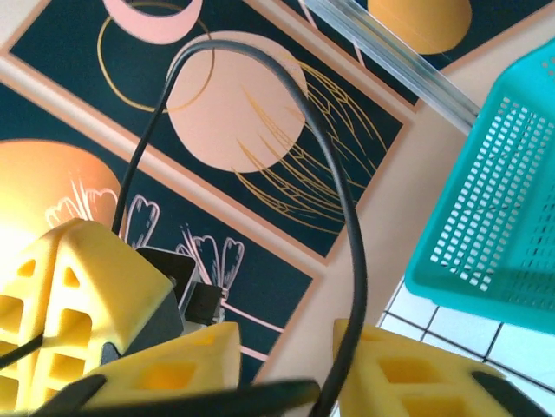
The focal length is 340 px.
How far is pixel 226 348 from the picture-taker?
0.245 ft

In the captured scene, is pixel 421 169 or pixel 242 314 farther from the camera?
pixel 421 169

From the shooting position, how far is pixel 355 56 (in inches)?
25.70

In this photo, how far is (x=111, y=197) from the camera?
0.550 meters

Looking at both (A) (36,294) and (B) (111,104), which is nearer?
(A) (36,294)

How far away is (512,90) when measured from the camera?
1.487 feet

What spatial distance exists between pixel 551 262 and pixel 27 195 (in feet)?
2.299

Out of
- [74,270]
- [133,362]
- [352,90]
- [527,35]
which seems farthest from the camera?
[352,90]

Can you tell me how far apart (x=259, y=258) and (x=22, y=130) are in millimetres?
424

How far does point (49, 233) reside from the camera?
0.330 feet

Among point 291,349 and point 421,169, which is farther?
point 421,169

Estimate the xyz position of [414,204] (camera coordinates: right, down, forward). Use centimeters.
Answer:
(26.9, -1.5, 67.1)

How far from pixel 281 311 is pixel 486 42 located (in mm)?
560

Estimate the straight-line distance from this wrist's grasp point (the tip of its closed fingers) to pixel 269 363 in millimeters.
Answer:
556

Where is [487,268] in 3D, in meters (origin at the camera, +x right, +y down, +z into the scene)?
(0.254, 0.067, 0.410)

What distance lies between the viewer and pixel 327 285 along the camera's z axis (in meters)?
0.628

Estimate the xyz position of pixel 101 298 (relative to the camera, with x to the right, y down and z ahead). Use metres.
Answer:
(-0.050, 0.025, 0.098)

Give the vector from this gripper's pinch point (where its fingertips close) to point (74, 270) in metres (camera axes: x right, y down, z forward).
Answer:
(-0.062, -0.017, 0.007)

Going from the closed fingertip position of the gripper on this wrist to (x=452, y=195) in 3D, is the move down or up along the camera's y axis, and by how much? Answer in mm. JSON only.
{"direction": "up", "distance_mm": 55}

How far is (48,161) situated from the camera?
0.529 metres

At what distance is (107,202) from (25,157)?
0.136 metres

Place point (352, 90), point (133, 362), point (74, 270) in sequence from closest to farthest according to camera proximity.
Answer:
1. point (133, 362)
2. point (74, 270)
3. point (352, 90)

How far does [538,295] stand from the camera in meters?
0.356

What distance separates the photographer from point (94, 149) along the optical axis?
54.5 centimetres

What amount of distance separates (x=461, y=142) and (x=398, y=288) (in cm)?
34.7

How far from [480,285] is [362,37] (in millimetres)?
484

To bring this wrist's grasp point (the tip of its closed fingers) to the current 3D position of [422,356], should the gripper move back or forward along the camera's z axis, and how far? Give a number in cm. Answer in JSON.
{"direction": "back", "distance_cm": 2.4}
